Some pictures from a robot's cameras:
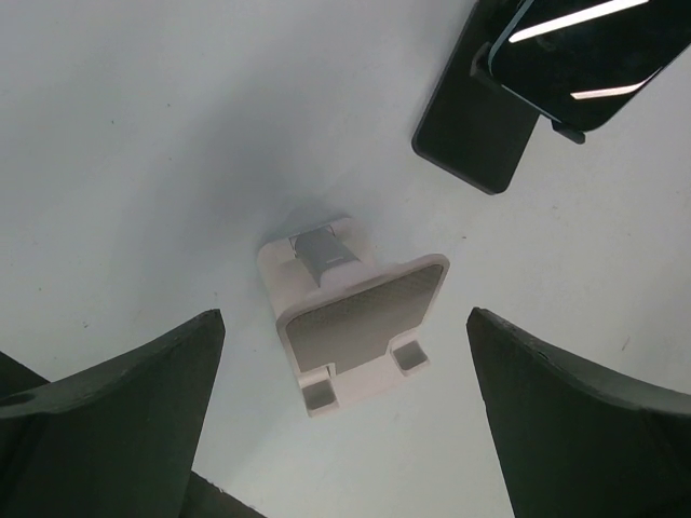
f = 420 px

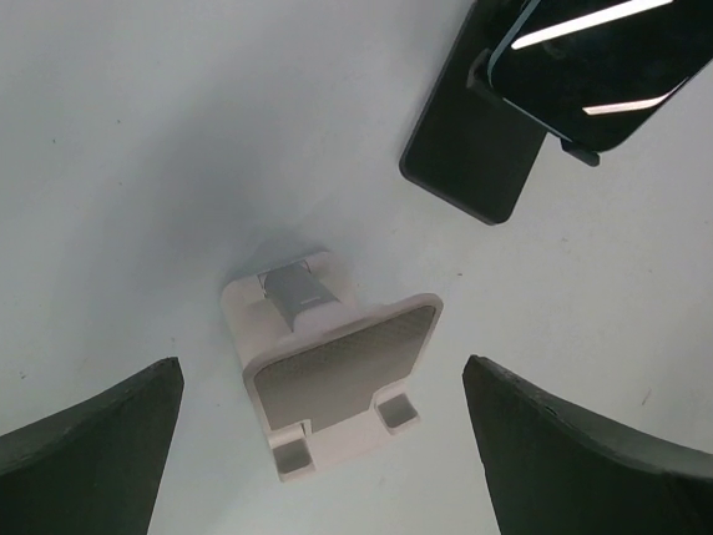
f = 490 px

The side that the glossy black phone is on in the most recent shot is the right.
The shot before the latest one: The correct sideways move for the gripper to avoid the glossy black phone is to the left.
